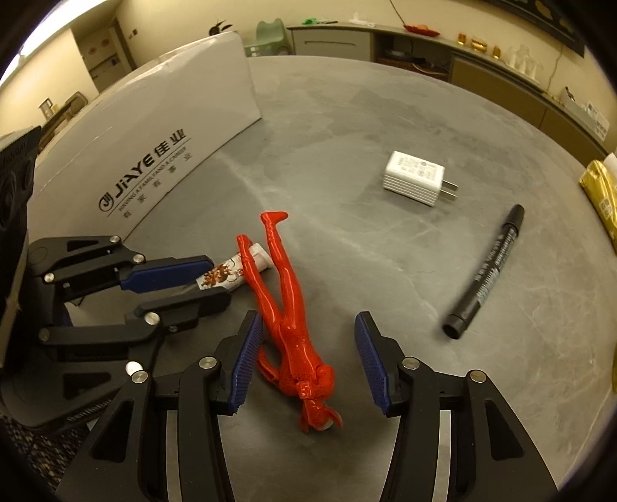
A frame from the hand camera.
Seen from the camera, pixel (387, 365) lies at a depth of 7.7 cm.
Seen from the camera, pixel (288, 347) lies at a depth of 11.0 cm.
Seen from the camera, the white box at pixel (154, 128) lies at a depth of 15.6 cm.
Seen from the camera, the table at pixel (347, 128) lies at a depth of 22.0 cm.
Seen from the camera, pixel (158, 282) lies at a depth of 12.1 cm.
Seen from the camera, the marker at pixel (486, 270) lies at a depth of 11.7 cm.
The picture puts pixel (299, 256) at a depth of 15.1 cm.
